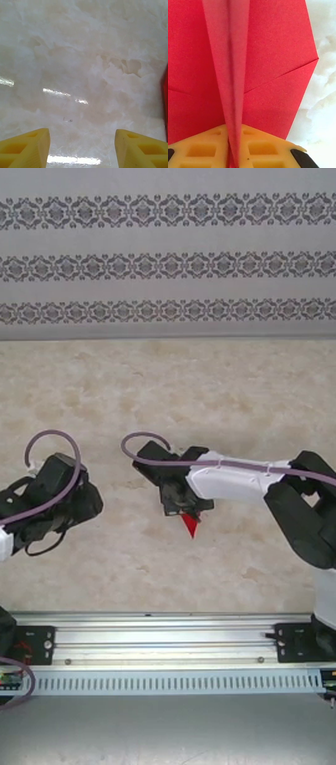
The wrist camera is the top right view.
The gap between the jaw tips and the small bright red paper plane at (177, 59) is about 50 mm.
